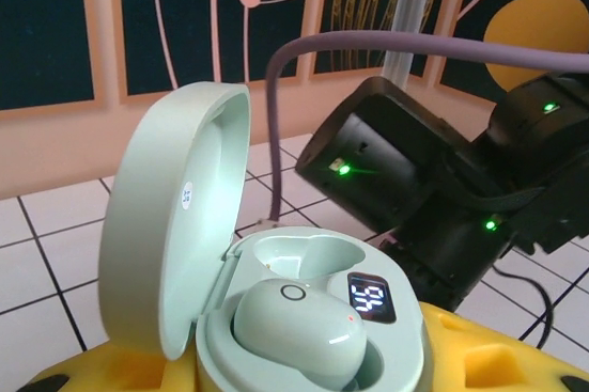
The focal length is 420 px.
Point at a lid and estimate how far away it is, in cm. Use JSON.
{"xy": [163, 205], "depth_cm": 5.3}
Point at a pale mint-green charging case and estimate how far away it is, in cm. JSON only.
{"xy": [386, 388], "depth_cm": 6.0}
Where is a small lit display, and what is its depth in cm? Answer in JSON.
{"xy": [370, 298], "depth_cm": 8.0}
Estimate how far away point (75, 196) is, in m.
0.550
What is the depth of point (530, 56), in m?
0.149
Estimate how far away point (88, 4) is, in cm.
50.3
